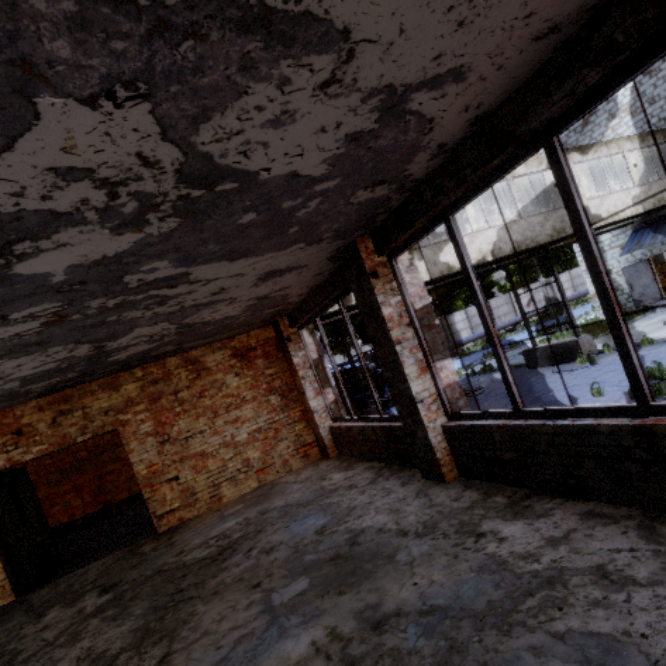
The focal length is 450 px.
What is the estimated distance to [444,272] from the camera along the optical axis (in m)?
14.2

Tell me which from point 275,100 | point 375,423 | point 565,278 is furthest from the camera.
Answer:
point 565,278

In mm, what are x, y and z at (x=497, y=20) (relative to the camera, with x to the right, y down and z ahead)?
(852, -1588, 2389)

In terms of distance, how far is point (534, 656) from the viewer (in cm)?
223

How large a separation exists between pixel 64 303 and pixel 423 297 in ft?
12.6

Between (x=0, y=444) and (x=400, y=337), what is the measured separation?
297 inches

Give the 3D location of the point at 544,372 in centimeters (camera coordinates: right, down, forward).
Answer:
(806, 155, 1660)

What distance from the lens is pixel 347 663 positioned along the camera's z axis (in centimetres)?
277

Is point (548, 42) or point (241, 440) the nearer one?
point (548, 42)

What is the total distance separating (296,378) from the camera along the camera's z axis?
9.88m

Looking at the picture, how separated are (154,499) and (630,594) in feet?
27.8

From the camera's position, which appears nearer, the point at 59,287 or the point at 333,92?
the point at 333,92

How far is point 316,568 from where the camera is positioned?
4.39m

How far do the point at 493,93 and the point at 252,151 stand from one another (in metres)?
1.71

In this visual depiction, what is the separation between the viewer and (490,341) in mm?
4353

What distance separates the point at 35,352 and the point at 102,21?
189 inches

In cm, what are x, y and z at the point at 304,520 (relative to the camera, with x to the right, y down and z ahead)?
(-37, 260, 605)

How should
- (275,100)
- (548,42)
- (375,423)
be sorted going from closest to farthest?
(275,100) → (548,42) → (375,423)

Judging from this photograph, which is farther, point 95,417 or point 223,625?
point 95,417

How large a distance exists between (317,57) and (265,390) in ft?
27.2

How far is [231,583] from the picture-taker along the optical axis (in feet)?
15.9

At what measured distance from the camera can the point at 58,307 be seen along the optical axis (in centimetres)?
422

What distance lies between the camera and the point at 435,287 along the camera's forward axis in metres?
17.0
